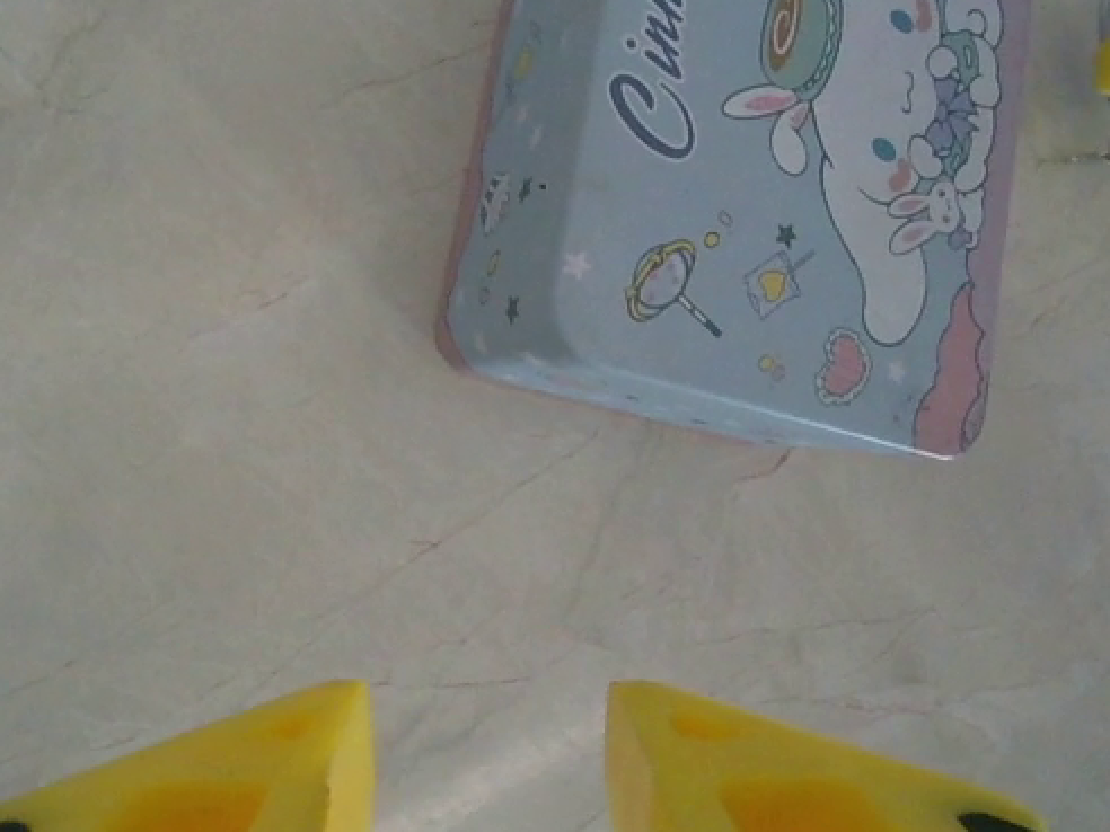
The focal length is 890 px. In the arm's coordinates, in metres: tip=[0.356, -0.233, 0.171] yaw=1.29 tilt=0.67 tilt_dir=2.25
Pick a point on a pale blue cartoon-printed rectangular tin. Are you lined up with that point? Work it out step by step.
Pale blue cartoon-printed rectangular tin: pixel (734, 215)
Going straight down, the gripper lands at: (251, 572)
Offset right in the picture ≈ 0.093 m
Offset up in the picture ≈ 0.083 m
Picture right, in the arm's axes = (cos(yaw), sin(yaw)) = (cos(1.29), sin(1.29)) = (0.277, 0.961)
Picture up, in the arm's axes = (-sin(yaw), cos(yaw)) = (-0.961, 0.277)
Move = offset right × picture right + offset up × picture up = 0.093 × (0.277, 0.961) + 0.083 × (-0.961, 0.277) = (-0.054, 0.112) m
Target = tip + move = (0.356, -0.233) + (-0.054, 0.112) = (0.302, -0.121) m
Distance to move = √((-0.054)² + 0.112²) = 0.124 m
Lined up (within 0.02 m)? 0.124 ≥ 0.02, so no
